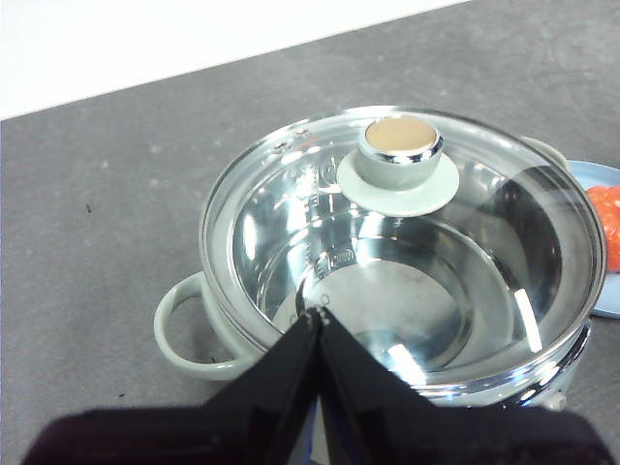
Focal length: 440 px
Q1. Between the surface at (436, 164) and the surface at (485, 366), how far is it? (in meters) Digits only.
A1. 0.105

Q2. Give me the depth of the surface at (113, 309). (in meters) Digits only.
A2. 0.411

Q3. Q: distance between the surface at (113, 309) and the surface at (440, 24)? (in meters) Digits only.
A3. 0.775

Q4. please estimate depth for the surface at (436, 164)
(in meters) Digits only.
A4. 0.237

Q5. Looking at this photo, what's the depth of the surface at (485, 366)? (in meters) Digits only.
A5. 0.202

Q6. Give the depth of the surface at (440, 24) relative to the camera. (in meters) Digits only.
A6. 0.852

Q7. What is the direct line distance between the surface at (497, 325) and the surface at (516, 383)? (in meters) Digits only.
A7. 0.119

